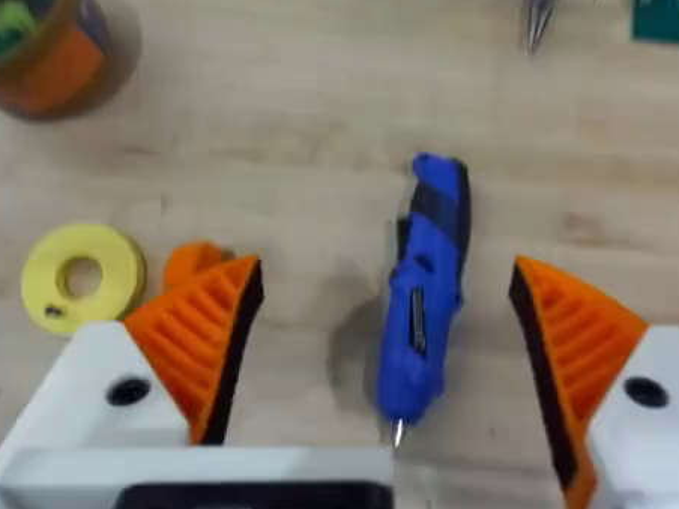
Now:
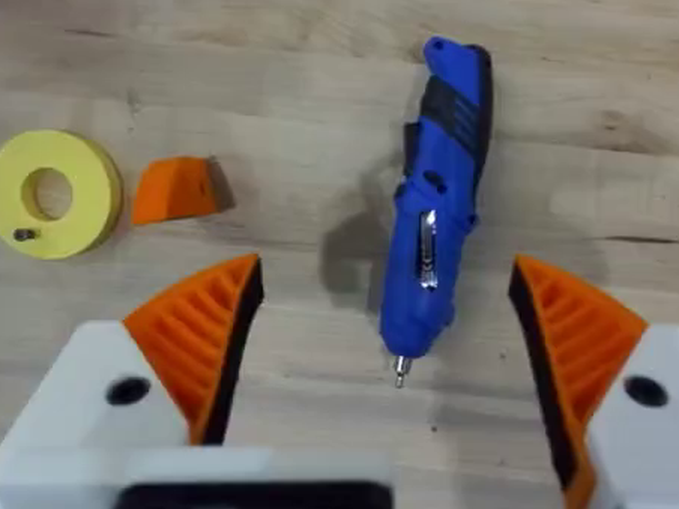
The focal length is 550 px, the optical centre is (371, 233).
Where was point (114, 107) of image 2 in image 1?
[149, 208]
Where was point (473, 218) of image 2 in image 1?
[459, 298]
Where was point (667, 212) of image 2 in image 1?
[629, 299]
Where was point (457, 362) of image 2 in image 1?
[449, 440]
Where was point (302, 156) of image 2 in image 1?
[308, 250]
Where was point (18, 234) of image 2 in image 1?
[47, 311]
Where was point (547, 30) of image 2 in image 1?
[511, 151]
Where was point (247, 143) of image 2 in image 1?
[260, 238]
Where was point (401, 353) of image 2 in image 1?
[397, 416]
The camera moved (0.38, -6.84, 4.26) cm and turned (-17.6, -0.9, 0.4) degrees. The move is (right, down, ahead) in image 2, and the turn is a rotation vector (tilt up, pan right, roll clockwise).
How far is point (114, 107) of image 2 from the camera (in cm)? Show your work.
Match in image 1: (149, 208)
Lens distortion: small
Without the rotation = (149, 208) rotated by (17.6, 0.9, -0.4) degrees = (144, 33)
Disparity in y = 33 - 107 = -74 px
Pixels from centre = 33 - 233 = -200 px
Depth = (focal length * move down - pixels from centre * move ahead) / disparity = (550 * (-6.84) - (-200) * 4.26) / (-74) = (-3762 - (-852)) / (-74) = -2910 / (-74) = 39.3 cm
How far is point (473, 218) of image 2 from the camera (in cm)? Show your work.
Match in image 1: (459, 298)
Lens distortion: small
Without the rotation = (459, 298) rotated by (17.6, 0.9, -0.4) degrees = (469, 127)
Disparity in y = 127 - 218 = -91 px
Pixels from centre = 127 - 233 = -106 px
Depth = (focal length * move down - pixels from centre * move ahead) / disparity = (550 * (-6.84) - (-106) * 4.26) / (-91) = (-3762 - (-451.56)) / (-91) = -3310.44 / (-91) = 36.4 cm
